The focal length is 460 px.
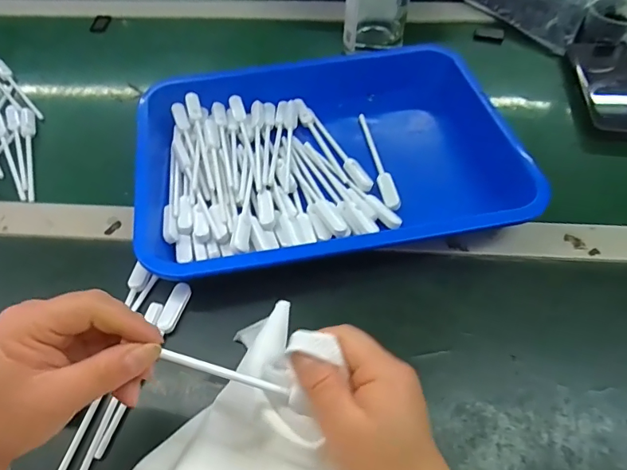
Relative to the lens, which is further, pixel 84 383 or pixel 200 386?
pixel 200 386

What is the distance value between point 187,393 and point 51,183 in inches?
11.70

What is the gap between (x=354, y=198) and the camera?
0.446 metres

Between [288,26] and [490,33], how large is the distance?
29.6 centimetres

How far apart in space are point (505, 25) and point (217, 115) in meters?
0.425

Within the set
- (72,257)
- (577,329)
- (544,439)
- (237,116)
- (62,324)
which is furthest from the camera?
(237,116)

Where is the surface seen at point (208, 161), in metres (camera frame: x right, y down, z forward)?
(-0.107, -0.074, 0.458)

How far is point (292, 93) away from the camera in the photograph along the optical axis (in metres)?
0.543

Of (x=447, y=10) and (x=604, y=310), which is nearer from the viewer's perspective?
(x=604, y=310)

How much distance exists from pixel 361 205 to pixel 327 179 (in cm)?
4.6

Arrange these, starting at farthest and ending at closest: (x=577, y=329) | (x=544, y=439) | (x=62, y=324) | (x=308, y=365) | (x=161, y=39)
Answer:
1. (x=161, y=39)
2. (x=577, y=329)
3. (x=544, y=439)
4. (x=308, y=365)
5. (x=62, y=324)

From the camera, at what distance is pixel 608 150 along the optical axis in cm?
51.5

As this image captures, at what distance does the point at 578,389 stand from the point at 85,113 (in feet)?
1.988

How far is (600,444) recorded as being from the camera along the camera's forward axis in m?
0.337

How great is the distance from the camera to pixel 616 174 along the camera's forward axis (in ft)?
1.634

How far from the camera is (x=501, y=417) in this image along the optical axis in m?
0.349

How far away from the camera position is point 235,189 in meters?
0.438

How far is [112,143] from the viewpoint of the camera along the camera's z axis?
573mm

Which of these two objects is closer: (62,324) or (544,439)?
(62,324)

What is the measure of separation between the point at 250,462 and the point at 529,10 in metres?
0.652

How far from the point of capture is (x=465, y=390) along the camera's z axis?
36.3 centimetres

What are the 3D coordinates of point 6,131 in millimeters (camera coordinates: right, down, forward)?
(-351, -119, 507)

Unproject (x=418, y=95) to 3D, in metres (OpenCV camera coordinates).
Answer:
(0.122, -0.163, 0.541)
